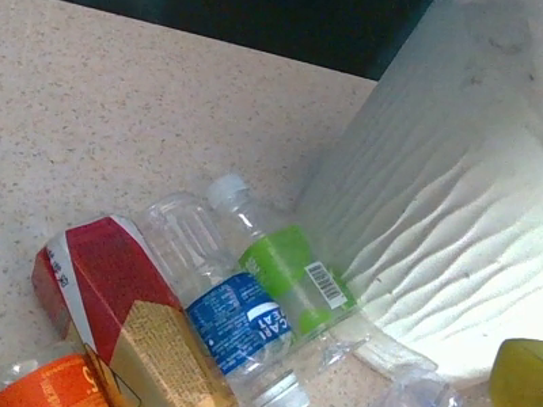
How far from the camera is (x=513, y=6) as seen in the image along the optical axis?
0.257 meters

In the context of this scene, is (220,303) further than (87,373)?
Yes

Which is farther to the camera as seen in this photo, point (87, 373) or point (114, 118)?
point (114, 118)

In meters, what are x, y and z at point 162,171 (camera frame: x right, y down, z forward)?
(-0.095, -0.028, 0.450)

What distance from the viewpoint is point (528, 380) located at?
0.288 ft

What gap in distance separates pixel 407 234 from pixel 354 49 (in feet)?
1.243

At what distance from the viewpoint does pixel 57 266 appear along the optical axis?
0.296m

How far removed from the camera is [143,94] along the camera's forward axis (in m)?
0.495

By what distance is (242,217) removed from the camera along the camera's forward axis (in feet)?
1.344

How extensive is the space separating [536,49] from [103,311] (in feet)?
0.833

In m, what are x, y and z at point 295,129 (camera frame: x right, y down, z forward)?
(0.025, -0.079, 0.565)

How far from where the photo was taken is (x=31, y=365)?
0.261 meters

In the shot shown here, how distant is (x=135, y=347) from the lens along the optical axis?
0.934 feet

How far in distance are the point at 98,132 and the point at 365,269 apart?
248mm

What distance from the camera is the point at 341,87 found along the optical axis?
2.150ft

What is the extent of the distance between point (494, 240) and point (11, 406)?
0.861 ft

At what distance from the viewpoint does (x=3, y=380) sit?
254mm

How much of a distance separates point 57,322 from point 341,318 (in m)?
0.185

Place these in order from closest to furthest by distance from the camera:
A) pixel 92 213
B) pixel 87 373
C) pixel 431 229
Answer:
1. pixel 87 373
2. pixel 431 229
3. pixel 92 213

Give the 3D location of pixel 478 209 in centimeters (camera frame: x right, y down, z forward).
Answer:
(11.1, 0.3, 29.7)

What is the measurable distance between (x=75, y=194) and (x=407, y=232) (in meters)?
0.244

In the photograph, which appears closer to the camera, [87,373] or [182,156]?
[87,373]

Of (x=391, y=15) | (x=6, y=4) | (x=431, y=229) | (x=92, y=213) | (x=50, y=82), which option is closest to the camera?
(x=431, y=229)
